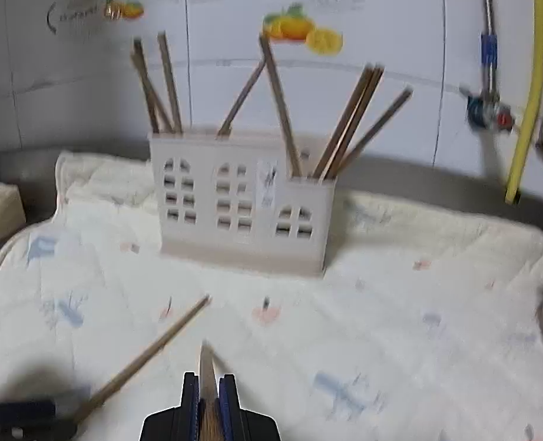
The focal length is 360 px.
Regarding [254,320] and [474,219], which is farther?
[474,219]

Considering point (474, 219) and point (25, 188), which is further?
point (25, 188)

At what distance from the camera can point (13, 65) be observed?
469 millimetres

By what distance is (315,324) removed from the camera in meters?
0.32

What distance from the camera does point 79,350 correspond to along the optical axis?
258 millimetres

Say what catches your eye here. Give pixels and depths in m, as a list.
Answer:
- holder (241,206): 0.366 m

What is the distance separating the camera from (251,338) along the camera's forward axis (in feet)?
0.96

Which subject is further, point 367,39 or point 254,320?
point 367,39

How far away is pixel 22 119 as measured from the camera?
1.675ft

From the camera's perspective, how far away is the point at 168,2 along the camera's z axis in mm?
418

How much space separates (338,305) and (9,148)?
2.027 feet

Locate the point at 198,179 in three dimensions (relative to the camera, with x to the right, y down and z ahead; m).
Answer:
(-0.073, -0.042, 0.364)

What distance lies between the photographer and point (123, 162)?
47.1 cm

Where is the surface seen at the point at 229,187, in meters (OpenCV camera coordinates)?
(-0.040, -0.033, 0.360)

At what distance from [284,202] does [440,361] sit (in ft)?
0.69

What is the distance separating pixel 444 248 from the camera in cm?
44.1

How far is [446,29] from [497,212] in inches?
9.69

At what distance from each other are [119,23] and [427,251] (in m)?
0.52
